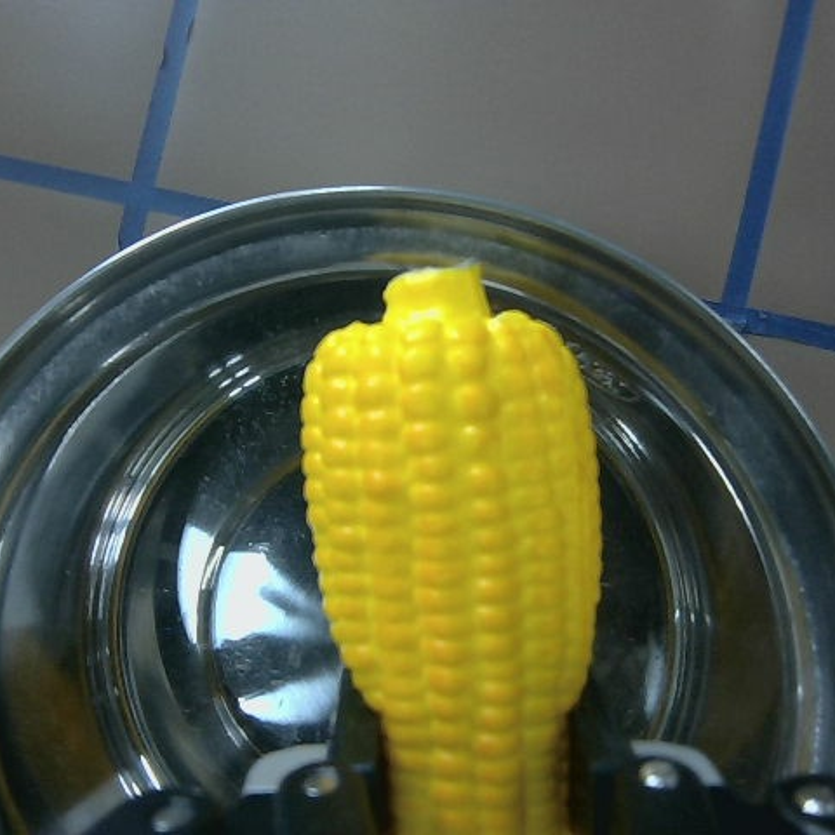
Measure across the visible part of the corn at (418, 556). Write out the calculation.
Actual size ≈ 5.1 cm
Edge pixels: (316, 565), (601, 541)
Apparent size = √((601 - 316)² + (565 - 541)²) = 286 px
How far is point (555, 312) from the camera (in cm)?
21.2
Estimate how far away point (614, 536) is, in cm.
26.5
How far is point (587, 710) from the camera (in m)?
0.140
